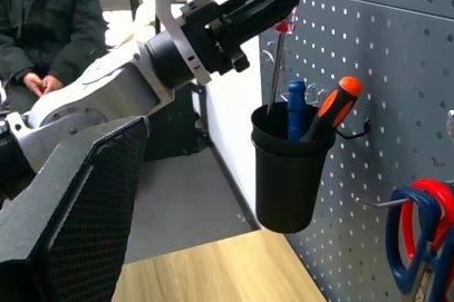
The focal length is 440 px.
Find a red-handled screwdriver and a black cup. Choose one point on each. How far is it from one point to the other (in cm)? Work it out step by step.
Red-handled screwdriver: pixel (344, 97), depth ≈ 40.9 cm
Black cup: pixel (283, 175), depth ≈ 42.7 cm
Difference across the image ≈ 9.3 cm
Depth difference = 42.7 − 40.9 = 1.8 cm
Straight-line distance = √(difference across the image² + depth difference²) = √(9.3² + 1.8²) = 9.5 cm
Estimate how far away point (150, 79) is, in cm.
35.2
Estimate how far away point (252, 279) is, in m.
0.599
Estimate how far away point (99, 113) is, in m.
0.328
